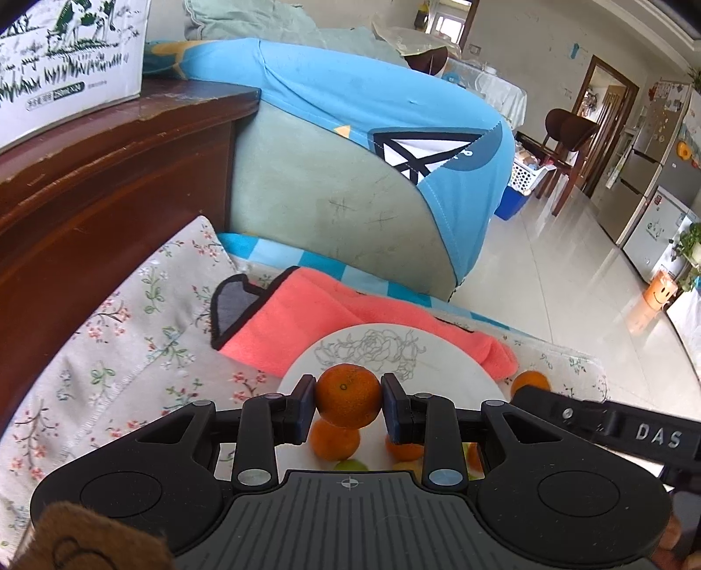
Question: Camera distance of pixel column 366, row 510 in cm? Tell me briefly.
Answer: Approximately 5.2 cm.

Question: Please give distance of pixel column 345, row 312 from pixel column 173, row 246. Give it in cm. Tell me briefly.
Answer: Roughly 17.9 cm.

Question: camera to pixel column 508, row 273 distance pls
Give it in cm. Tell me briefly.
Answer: 119.2 cm or so.

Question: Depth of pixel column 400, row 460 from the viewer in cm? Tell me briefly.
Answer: 20.5 cm.

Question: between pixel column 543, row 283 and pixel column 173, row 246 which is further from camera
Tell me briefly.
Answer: Pixel column 543, row 283 is more distant.

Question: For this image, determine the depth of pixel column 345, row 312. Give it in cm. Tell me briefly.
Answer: Pixel column 345, row 312 sits about 29.2 cm away.

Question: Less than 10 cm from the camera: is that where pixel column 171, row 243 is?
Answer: Nope.

